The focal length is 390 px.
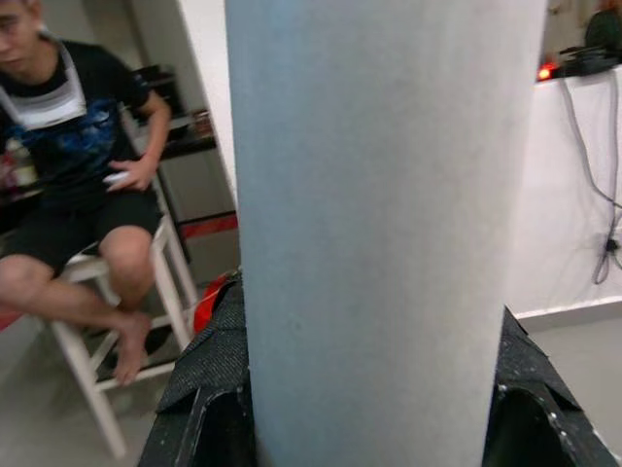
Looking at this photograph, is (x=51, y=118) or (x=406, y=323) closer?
(x=406, y=323)

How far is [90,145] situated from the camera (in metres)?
1.134

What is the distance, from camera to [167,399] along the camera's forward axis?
62 mm

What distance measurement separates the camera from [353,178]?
0.189 ft

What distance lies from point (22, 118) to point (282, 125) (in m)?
1.300

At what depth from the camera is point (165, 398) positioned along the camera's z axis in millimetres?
62

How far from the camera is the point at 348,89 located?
0.053 m

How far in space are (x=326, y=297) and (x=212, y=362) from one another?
0.069 feet

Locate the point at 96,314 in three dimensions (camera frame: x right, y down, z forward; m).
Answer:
(-0.599, 0.235, 1.097)

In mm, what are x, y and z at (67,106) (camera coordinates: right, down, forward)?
(-664, -339, 1069)

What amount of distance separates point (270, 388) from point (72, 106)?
4.114 feet

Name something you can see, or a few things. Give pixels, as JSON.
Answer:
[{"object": "black shirt", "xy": [67, 165]}, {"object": "white stool", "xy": [87, 360]}]

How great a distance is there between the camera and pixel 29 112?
1.058 m

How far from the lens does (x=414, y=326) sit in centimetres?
6.4

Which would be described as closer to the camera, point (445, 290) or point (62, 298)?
point (445, 290)

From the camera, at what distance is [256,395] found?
63mm

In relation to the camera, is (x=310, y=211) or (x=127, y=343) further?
(x=127, y=343)
